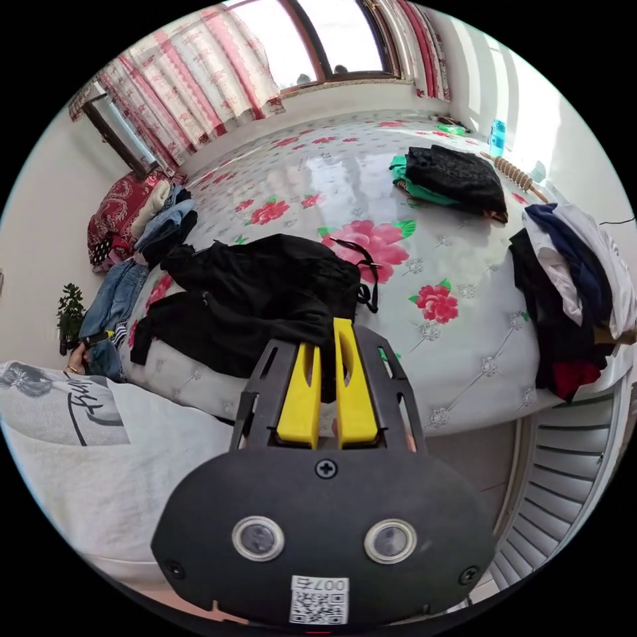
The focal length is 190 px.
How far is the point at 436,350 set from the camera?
0.875 ft

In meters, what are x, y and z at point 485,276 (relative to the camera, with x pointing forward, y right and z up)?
(0.282, 0.334, 0.103)

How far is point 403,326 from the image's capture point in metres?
0.297

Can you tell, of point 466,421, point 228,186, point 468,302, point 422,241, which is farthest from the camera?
point 228,186

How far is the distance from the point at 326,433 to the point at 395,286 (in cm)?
28.3

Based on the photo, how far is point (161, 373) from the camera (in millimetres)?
402

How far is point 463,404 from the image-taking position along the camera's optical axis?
227 millimetres

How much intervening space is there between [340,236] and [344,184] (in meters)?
0.267

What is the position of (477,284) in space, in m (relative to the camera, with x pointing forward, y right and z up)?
(0.283, 0.305, 0.084)

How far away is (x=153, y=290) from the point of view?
1.966ft

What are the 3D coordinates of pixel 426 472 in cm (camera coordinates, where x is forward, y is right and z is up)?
(4.0, 3.2, -4.4)

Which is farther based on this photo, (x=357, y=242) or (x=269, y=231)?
(x=269, y=231)

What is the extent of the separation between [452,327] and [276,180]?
83.7 centimetres

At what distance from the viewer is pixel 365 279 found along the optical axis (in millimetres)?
350

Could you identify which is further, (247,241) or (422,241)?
(247,241)

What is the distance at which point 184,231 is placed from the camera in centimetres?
65.8

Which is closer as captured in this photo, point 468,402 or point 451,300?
point 468,402

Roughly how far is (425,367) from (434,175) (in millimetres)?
423

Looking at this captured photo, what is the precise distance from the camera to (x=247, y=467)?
0.044 metres

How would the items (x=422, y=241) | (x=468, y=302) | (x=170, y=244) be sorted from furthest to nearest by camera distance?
1. (x=170, y=244)
2. (x=422, y=241)
3. (x=468, y=302)

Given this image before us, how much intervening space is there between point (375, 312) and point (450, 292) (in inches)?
6.00

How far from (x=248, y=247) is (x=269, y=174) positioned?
1.901 feet

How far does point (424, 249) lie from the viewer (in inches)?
13.38
